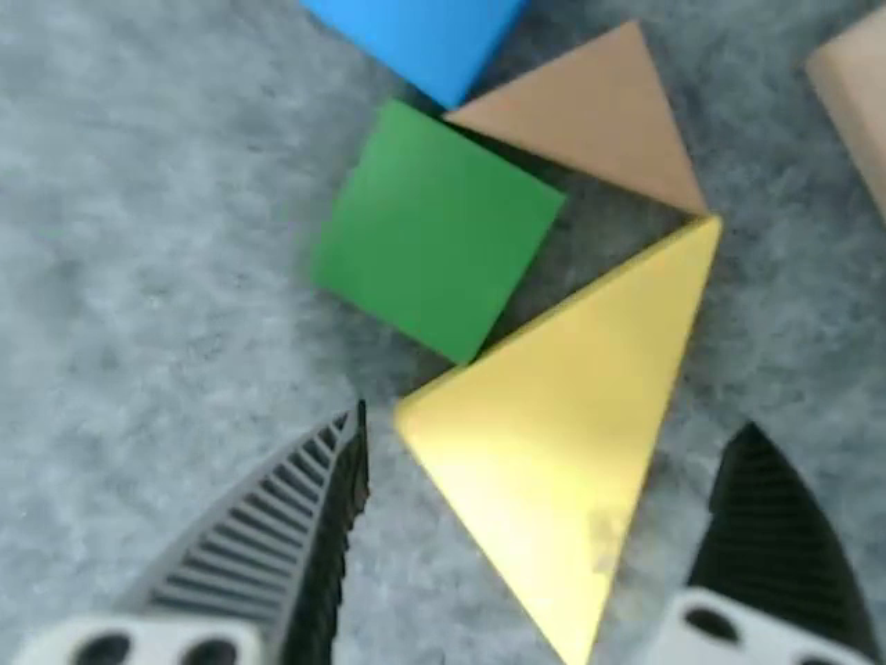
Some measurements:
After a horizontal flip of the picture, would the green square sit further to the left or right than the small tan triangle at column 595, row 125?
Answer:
right
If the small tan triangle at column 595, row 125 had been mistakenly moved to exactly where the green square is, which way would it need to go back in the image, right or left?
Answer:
right
